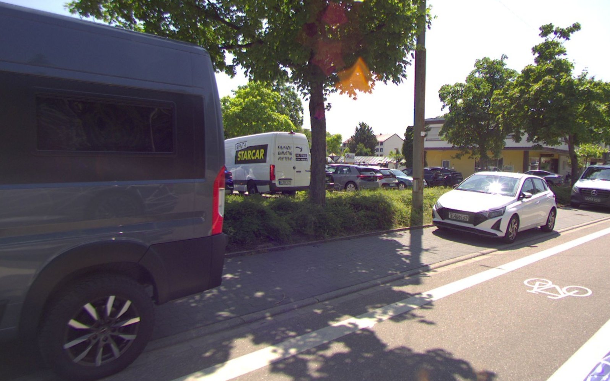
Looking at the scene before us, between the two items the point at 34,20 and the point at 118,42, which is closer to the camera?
the point at 34,20

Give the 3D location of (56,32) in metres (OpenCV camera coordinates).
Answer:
(-1.63, -1.00, 2.46)

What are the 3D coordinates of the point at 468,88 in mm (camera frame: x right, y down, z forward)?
(11367, -6820, 25955)

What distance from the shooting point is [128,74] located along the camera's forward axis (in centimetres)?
270

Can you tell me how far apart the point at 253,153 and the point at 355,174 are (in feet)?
19.3

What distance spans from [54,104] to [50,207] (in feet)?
2.31

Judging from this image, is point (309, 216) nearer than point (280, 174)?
Yes

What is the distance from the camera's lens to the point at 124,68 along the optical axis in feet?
9.01

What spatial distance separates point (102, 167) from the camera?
266cm

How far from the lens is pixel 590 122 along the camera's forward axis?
18.9 meters

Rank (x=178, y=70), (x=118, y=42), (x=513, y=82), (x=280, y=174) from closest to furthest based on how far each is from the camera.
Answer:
(x=118, y=42) → (x=178, y=70) → (x=280, y=174) → (x=513, y=82)

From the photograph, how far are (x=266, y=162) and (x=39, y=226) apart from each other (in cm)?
1204

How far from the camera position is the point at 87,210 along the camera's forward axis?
261cm

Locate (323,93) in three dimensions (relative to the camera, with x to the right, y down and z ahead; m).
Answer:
(0.44, -2.20, 8.86)

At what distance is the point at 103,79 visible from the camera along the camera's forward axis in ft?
8.76

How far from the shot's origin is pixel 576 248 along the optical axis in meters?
7.80

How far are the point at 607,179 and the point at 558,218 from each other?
227 inches

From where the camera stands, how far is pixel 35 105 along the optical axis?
239cm

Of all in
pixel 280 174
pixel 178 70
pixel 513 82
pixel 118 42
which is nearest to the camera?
pixel 118 42

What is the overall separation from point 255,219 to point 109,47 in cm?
446

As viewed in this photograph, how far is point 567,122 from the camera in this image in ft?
61.3

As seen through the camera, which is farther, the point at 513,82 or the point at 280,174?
the point at 513,82

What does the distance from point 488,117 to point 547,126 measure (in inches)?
276
